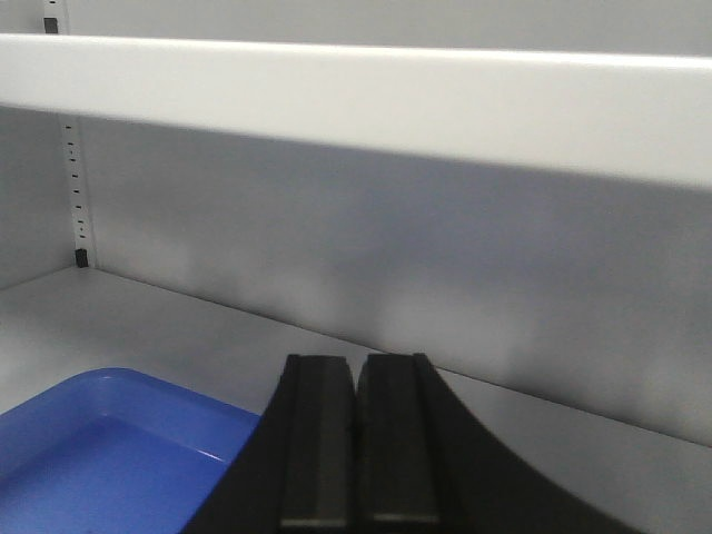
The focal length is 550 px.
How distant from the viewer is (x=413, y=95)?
9.4 centimetres

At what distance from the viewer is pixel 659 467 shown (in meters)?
0.41

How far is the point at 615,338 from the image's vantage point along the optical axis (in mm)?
453

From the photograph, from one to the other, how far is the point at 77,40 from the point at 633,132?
0.12 metres

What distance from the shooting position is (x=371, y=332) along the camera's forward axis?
563mm

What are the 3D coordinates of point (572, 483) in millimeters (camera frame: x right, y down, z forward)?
(152, 165, 389)

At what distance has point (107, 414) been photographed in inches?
17.08

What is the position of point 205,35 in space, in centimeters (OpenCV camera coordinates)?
(-15.0, -21.5, 55.8)

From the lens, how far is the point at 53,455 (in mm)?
391

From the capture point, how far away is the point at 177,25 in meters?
0.57

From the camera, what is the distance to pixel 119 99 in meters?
0.12

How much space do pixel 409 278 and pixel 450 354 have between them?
8.2 centimetres

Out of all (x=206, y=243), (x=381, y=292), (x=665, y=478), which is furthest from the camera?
(x=206, y=243)

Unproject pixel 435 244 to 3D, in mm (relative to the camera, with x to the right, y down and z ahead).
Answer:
(74, -4, 503)

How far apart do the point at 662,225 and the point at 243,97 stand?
39.3cm

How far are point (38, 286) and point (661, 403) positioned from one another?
26.31 inches

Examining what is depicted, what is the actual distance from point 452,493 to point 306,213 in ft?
1.62

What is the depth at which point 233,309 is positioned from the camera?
24.67 inches

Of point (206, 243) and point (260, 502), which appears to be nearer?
point (260, 502)

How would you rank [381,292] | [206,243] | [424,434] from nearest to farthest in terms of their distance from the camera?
[424,434], [381,292], [206,243]

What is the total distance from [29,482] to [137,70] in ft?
1.17

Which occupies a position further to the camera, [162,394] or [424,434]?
[162,394]
